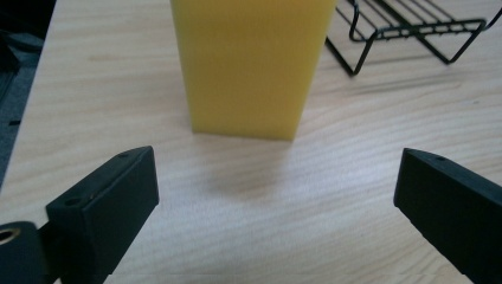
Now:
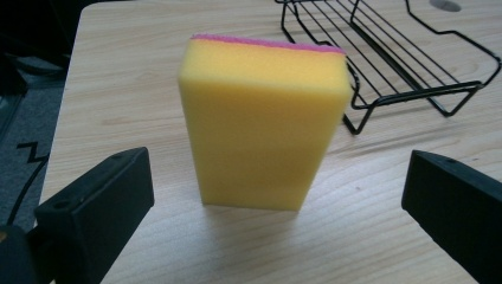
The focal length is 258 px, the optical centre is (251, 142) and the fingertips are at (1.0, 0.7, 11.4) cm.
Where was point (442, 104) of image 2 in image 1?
[442, 51]
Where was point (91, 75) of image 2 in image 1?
[79, 15]
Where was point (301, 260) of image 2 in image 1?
[294, 185]
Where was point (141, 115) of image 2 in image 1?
[131, 53]
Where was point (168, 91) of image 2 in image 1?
[160, 33]
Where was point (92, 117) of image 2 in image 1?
[79, 53]
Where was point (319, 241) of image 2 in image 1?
[313, 169]
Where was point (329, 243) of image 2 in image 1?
[324, 170]
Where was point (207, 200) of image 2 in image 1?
[197, 129]
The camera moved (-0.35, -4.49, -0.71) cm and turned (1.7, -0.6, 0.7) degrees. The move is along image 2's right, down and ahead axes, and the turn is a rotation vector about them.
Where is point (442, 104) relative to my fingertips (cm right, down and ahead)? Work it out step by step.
In image 1: (442, 51)
Lens distortion: small
With the camera's turn undone = (442, 51) rotated by (-1.7, 0.6, -0.7) degrees = (443, 57)
Parallax in y = 57 - 104 = -47 px
Pixels from centre = 57 - 142 = -85 px
Depth = (focal length × move down - pixels from centre × move ahead) / parallax = (258 × (-4.49) - (-85) × (-0.71)) / (-47) = (-1158.42 - 60.35) / (-47) = -1218.77 / (-47) = 25.9 cm
Right of the camera ≈ 19.4 cm
Down from the camera ≈ -3.8 cm
Offset = (right, down, depth) - fingertips = (19.4, -3.8, 25.9) - (1.0, 0.7, 11.4) = (18.4, -4.5, 14.5) cm
Between the fingers? no
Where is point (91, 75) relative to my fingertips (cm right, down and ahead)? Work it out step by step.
In image 1: (79, 15)
Lens distortion: small
With the camera's turn undone = (79, 15) rotated by (-1.7, 0.6, -0.7) degrees = (84, 27)
Parallax in y = 27 - 75 = -48 px
Pixels from centre = 27 - 142 = -115 px
Depth = (focal length × move down - pixels from centre × move ahead) / parallax = (258 × (-4.49) - (-115) × (-0.71)) / (-48) = (-1158.42 - 81.65) / (-48) = -1240.07 / (-48) = 25.8 cm
Right of the camera = (x - centre x) × depth / focal length = (91 - 251) × 25.8 / 258 = -16.0 cm
Down from the camera = (y - centre y) × depth / focal length = (75 - 142) × 25.8 / 258 = -6.7 cm
Offset = (right, down, depth) - fingertips = (-16.0, -6.7, 25.8) - (1.0, 0.7, 11.4) = (-17.0, -7.4, 14.4) cm
Between the fingers? no
